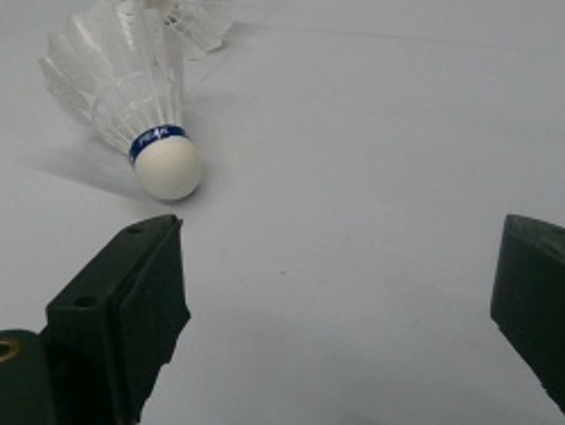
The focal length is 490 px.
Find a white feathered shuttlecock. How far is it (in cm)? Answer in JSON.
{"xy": [111, 64], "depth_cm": 19.2}
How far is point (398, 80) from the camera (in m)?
0.244
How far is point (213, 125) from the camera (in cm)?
23.1
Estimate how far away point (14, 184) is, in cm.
21.6
